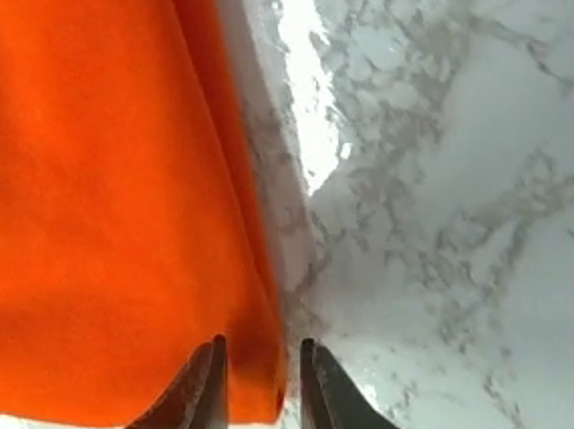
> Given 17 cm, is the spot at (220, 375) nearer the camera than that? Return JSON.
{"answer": true}
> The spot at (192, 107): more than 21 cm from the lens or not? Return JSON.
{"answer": false}
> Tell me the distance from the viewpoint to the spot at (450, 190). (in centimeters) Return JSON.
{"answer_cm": 13.7}
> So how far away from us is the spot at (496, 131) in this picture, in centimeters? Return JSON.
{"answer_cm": 13.0}
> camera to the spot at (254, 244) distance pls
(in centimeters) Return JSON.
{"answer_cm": 15.4}
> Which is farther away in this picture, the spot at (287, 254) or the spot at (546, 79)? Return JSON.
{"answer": "spot at (287, 254)"}
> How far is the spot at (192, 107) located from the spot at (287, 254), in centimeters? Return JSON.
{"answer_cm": 3.5}
